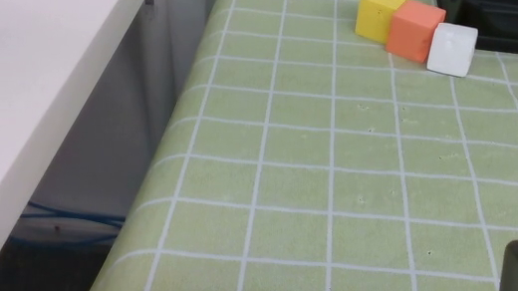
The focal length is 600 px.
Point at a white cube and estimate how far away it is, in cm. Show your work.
Pixel: (452, 49)
Opposite edges: (446, 74), (458, 25)
Apparent span = √((458 − 446)² + (74 − 25)²) = 50 px
Actual span ≈ 4.1 cm
Depth = focal length × actual span ÷ apparent span = 600 × 4.1 ÷ 50 = 49.2 cm
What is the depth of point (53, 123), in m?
0.386
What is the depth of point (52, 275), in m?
1.154
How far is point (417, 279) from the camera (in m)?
0.336
